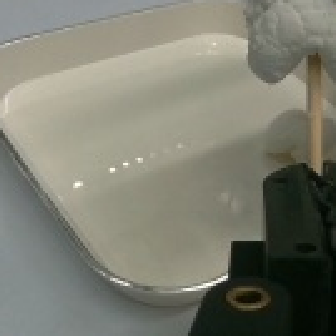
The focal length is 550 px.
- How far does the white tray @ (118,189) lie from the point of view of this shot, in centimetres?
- I'd estimate 21.4cm.
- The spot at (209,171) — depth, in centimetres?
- Around 22.1cm.
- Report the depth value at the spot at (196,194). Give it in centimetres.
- 21.2cm or so.
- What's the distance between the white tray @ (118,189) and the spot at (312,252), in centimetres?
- 14.4cm
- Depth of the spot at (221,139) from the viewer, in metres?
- Estimated at 0.236m.
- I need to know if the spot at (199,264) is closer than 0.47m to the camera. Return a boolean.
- True
